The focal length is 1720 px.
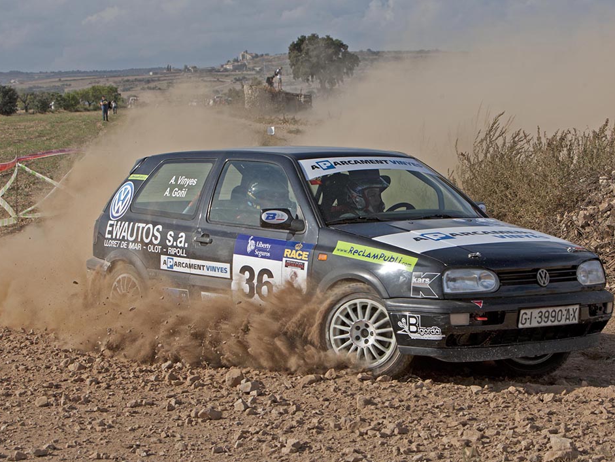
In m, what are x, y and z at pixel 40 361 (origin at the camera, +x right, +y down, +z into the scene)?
(-2.15, 1.05, 13.86)

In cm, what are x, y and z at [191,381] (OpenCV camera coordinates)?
(-81, 105, 1207)

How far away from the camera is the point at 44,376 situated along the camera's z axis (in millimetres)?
12878

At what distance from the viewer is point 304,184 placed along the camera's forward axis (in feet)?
42.6

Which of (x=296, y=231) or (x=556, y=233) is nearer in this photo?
(x=296, y=231)

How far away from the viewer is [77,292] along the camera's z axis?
54.5 feet

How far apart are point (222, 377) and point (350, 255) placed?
4.47ft

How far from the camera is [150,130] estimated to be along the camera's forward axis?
7138 cm

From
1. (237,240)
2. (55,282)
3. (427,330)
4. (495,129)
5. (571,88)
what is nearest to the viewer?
(427,330)

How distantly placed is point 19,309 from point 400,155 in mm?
4626

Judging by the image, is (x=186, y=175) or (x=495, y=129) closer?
(x=186, y=175)

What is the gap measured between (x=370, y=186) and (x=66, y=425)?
387 centimetres

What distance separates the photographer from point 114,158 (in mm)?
46269

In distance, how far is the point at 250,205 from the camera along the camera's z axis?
13.6 meters

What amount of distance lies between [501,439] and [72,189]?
94.0ft

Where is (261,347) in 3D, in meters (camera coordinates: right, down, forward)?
(-0.33, 0.83, 12.34)

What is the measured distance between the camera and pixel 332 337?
11975mm

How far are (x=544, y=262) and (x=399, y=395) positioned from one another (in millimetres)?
1349

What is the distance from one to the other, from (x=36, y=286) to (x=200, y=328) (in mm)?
5463

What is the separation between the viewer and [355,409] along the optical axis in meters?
10.6

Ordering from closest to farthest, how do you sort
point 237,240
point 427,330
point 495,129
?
point 427,330 → point 237,240 → point 495,129

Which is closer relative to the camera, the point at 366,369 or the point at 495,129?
the point at 366,369

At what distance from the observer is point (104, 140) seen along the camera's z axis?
70705 millimetres
